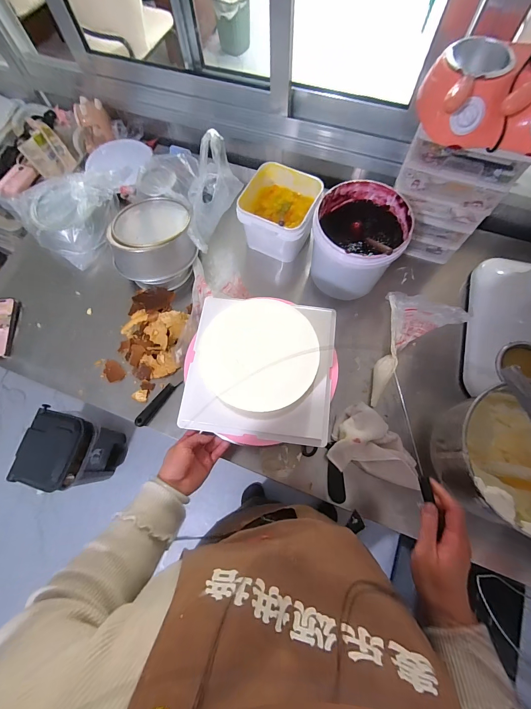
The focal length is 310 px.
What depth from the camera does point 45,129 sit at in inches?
33.52

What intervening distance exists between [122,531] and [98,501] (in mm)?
1241

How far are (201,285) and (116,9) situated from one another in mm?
1728

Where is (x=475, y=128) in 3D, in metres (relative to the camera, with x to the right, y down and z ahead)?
(0.336, -0.361, 0.490)

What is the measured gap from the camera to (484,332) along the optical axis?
0.683 meters

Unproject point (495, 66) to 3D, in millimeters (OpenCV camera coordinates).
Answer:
(363, -455, 484)

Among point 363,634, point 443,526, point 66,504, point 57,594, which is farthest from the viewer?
point 66,504

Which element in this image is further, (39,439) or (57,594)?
(39,439)

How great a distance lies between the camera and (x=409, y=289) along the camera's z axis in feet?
2.518

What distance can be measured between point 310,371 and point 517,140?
1.632 feet

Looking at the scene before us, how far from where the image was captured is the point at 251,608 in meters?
0.264

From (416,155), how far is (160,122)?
743 mm

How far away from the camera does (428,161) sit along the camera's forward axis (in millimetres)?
585

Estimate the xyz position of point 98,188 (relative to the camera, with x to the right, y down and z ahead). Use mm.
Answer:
(-432, -429, 795)

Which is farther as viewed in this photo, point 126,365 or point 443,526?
point 126,365

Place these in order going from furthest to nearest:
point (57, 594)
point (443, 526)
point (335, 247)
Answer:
point (335, 247) > point (443, 526) > point (57, 594)

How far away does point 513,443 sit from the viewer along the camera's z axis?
53.8 centimetres

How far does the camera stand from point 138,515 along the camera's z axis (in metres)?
0.444

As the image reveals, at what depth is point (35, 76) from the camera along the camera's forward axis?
92.9 cm

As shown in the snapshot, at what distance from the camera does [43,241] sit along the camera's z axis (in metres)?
0.778

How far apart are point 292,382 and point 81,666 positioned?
37.5 centimetres

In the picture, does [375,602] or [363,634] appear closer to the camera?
[363,634]

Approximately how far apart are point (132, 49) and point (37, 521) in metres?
2.373
